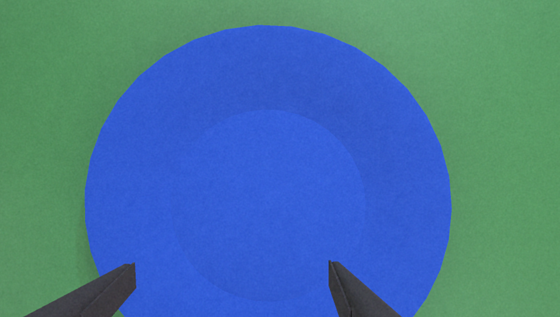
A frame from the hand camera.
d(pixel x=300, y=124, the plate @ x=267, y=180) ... 44 millimetres
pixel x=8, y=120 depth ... 227 millimetres
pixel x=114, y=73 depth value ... 223 millimetres
